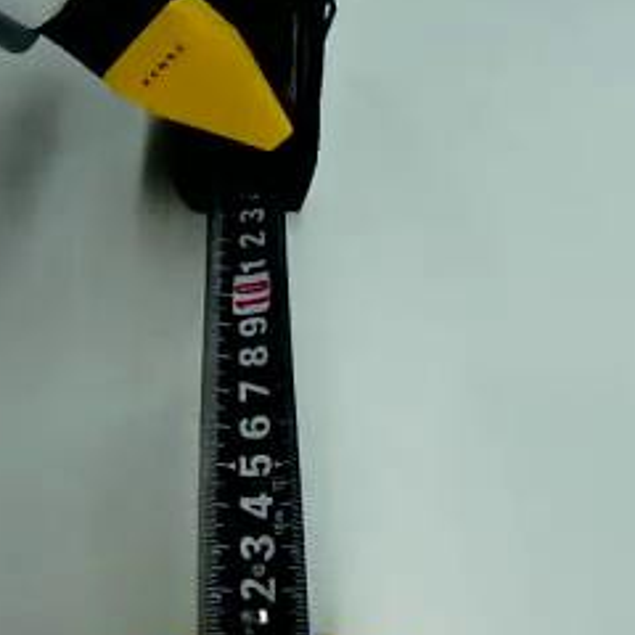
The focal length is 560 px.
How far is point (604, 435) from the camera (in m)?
0.147
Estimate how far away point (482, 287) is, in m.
0.168
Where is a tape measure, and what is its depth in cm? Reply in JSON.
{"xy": [257, 633], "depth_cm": 11.0}
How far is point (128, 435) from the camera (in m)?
0.150
